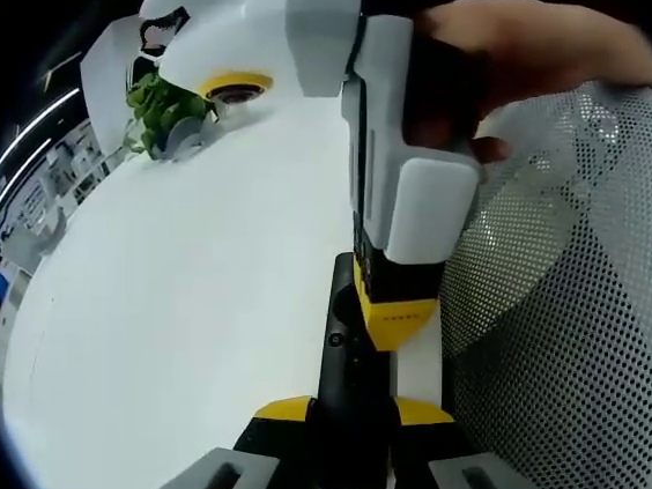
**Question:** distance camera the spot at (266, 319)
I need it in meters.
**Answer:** 0.158 m

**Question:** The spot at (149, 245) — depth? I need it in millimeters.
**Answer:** 242 mm

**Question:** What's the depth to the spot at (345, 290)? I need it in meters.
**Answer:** 0.131 m

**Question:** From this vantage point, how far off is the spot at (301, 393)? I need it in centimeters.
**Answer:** 12.1 cm

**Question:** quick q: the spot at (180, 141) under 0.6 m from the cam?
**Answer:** Yep

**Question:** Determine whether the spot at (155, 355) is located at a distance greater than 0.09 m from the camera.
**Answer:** Yep

